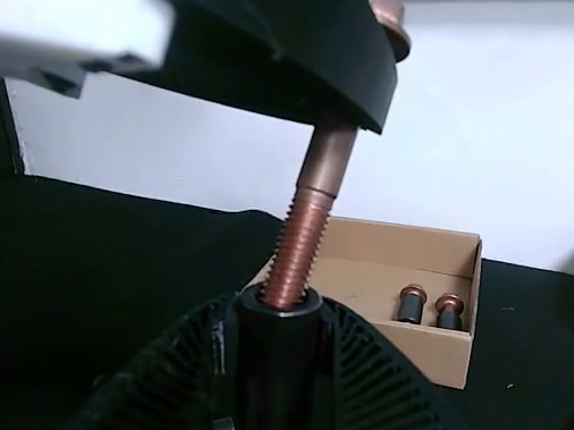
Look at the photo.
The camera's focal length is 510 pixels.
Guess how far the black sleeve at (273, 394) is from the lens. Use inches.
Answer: 4.7 inches
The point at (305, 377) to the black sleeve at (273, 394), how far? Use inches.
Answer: 0.3 inches
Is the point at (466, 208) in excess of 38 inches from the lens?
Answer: no
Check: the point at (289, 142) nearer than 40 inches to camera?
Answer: yes
